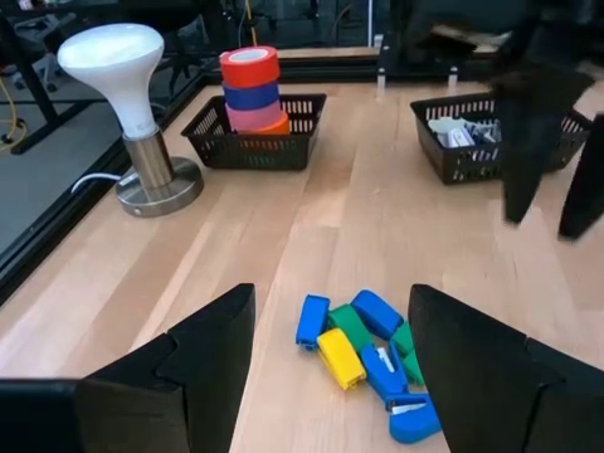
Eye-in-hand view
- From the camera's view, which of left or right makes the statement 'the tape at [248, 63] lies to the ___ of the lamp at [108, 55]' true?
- right
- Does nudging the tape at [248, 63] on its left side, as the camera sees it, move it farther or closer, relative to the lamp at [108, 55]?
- farther
